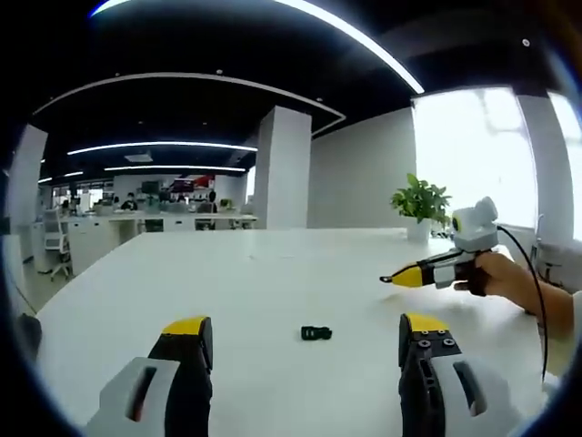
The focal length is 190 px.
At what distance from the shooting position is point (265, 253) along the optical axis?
52.9 centimetres

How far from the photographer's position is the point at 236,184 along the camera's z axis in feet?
16.93

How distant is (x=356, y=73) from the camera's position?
1.85m

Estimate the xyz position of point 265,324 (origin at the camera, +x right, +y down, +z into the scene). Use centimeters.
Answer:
(-3.9, 11.0, 20.1)

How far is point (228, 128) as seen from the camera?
3644mm

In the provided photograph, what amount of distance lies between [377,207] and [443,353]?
110.30 inches

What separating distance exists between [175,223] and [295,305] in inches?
84.53

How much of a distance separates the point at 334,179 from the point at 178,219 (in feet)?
8.62

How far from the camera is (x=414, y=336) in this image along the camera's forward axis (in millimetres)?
87

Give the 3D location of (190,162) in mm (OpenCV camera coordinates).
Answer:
(-3159, -1919, 4692)

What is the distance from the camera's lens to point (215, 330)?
0.18 m

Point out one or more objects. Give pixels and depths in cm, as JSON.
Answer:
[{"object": "potted plant", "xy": [421, 202], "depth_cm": 86.2}, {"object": "white worktop", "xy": [273, 273], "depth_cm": 37.4}]

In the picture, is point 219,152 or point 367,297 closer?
point 367,297

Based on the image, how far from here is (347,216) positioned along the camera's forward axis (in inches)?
123.27

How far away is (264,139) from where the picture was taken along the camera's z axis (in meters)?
3.11

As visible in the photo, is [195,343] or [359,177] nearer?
[195,343]

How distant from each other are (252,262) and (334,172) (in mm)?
3242

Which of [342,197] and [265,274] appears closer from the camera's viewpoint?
[265,274]
